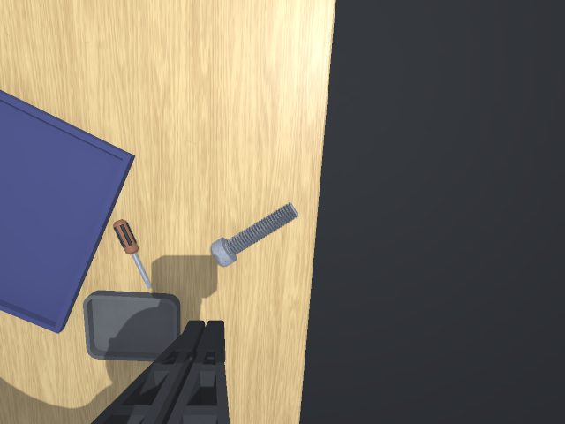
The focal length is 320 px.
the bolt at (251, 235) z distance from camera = 34.4 centimetres
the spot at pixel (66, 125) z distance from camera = 32.6 centimetres
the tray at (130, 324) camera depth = 38.6 centimetres
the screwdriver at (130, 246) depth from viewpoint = 35.3 centimetres
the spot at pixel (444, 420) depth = 142.8 centimetres
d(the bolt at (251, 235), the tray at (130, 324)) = 19.3 centimetres
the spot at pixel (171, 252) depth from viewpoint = 37.0 centimetres
